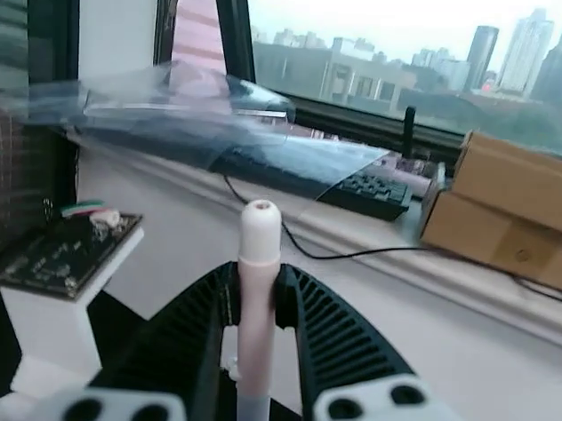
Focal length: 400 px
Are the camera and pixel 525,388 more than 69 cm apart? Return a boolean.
False
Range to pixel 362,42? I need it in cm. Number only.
69.3
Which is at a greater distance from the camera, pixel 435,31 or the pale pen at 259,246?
pixel 435,31
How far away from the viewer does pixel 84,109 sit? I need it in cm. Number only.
51.4
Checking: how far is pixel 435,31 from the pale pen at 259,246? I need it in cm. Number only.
63.3
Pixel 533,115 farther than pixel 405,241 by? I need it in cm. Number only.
23.2
